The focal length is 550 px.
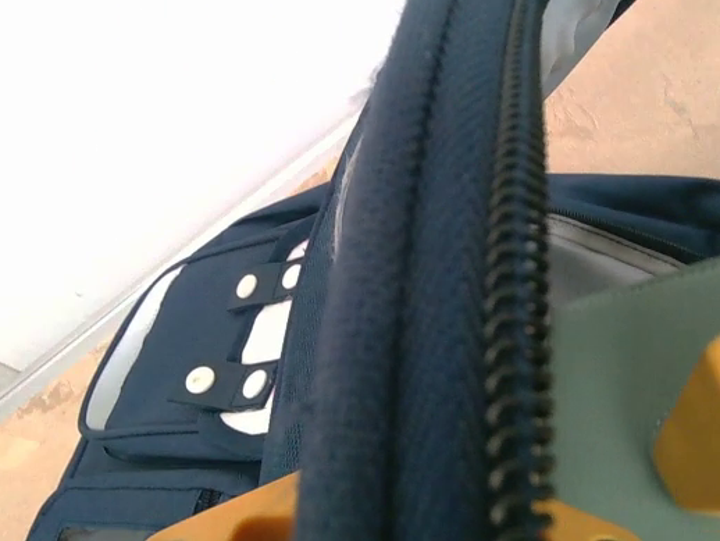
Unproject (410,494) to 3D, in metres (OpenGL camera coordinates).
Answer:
(0.005, -0.023, -0.055)

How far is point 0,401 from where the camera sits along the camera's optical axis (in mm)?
428

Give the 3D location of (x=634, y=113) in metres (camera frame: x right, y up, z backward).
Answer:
(0.184, 0.105, -0.358)

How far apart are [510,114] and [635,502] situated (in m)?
0.101

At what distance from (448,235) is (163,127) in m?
0.441

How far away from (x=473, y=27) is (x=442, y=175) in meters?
0.024

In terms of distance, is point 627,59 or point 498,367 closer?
point 498,367

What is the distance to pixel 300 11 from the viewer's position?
452mm

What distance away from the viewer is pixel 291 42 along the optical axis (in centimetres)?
46.3

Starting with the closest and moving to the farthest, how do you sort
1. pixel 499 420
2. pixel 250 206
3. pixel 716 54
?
pixel 499 420 → pixel 716 54 → pixel 250 206

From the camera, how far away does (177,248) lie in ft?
1.735

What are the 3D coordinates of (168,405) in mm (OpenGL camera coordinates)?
(-91, -64, -261)

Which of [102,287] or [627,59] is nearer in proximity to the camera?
[627,59]

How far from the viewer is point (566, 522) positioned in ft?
0.214

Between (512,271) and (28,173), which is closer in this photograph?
(512,271)

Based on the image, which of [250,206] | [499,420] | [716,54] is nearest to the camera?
[499,420]

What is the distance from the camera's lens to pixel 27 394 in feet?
1.391

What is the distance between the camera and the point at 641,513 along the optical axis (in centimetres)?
12.0

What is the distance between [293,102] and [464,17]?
1.455 ft

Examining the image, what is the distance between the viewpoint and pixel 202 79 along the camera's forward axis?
446mm

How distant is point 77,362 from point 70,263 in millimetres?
103

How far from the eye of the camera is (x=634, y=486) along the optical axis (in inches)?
4.88

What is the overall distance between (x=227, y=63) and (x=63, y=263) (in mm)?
223
